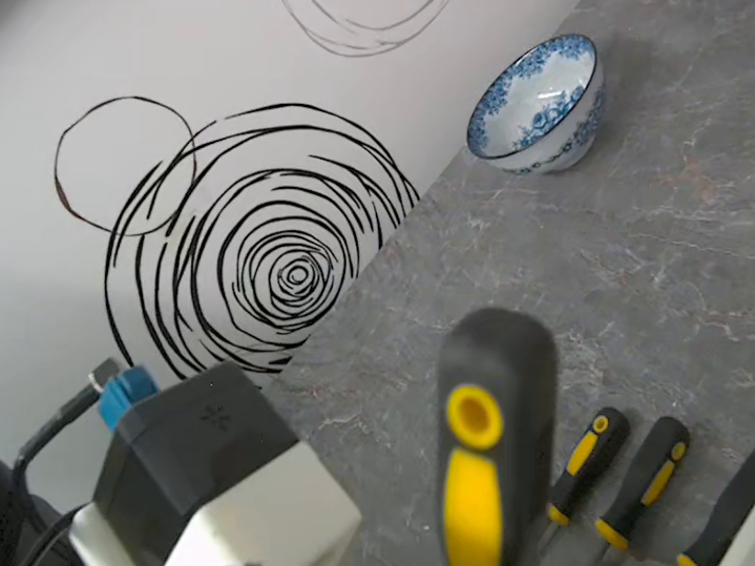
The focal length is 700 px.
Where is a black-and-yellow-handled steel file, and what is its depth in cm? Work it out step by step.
Position in the image: (496, 364)
Opposite edges: (440, 520), (542, 524)
Apparent size = √((542 − 440)² + (524 − 520)²) = 102 px
Actual size ≈ 1.4 cm
Distance = focal length × actual size ÷ apparent size = 700 × 1.4 ÷ 102 = 9.6 cm
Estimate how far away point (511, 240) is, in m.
0.54
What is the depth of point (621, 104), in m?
0.55
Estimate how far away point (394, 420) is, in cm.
50.0
